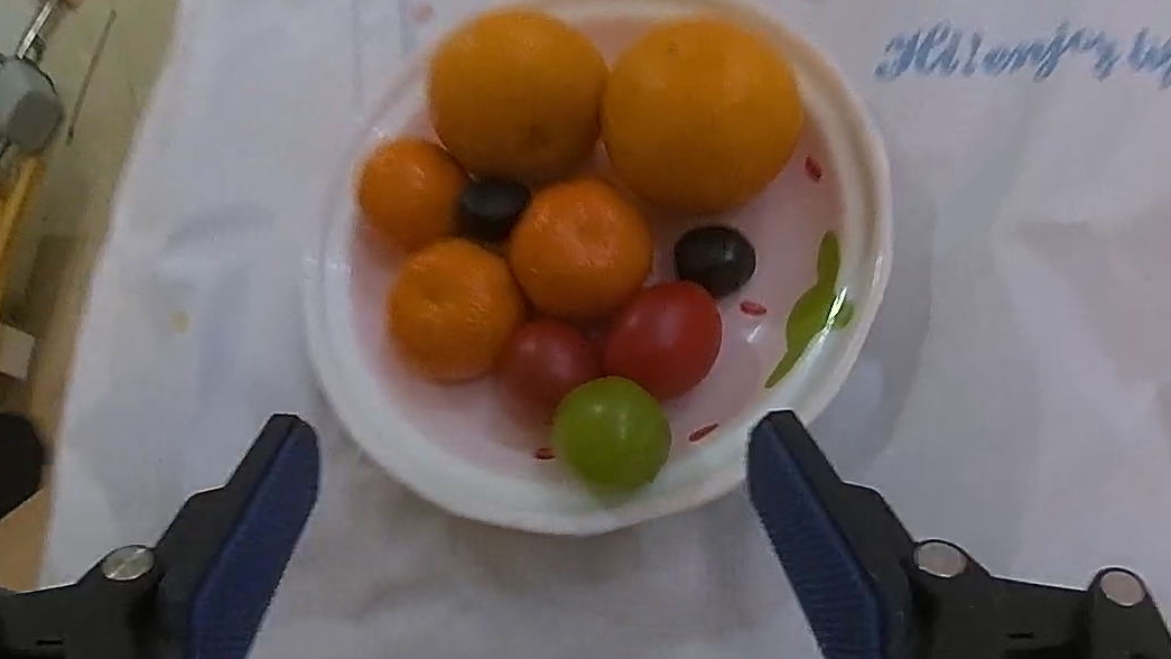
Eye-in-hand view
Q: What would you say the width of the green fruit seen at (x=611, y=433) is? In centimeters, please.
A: 3.2 cm
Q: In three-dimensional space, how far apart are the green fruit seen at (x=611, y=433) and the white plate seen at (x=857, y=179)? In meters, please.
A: 0.105 m
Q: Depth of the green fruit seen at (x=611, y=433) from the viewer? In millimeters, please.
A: 171 mm
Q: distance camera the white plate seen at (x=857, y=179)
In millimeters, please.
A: 191 mm
